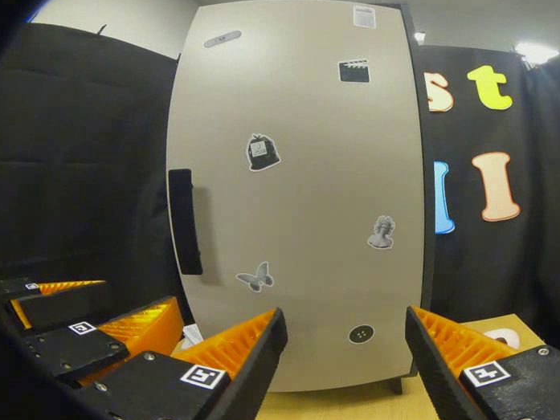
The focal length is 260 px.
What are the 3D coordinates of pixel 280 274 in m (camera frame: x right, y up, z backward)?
(-0.001, -0.083, -0.285)

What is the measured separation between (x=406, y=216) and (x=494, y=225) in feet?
2.23

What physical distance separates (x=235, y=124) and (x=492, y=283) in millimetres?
974

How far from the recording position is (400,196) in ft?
0.95

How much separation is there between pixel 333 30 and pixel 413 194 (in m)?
0.27

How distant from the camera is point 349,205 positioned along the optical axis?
0.28 metres

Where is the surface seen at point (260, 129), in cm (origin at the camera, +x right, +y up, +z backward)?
(-2.4, 9.7, -26.6)

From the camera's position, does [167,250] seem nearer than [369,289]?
No

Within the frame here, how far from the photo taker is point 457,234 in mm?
720

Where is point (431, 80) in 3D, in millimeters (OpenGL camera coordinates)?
(575, 595, -766)

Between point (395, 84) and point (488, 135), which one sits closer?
point (395, 84)

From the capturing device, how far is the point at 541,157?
54.6 cm

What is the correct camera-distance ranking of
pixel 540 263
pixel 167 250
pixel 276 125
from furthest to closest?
pixel 167 250
pixel 540 263
pixel 276 125

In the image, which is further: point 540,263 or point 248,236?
point 540,263

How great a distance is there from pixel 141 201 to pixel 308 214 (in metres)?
0.86

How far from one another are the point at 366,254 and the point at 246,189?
6.55 inches

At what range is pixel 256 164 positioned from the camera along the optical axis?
27.0 cm

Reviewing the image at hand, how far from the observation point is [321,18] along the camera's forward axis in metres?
0.25

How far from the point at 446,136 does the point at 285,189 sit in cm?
79.6

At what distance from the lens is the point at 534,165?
22.56 inches

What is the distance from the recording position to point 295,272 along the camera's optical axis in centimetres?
28.6

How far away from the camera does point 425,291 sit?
309 millimetres

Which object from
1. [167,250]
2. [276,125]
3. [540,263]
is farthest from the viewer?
[167,250]
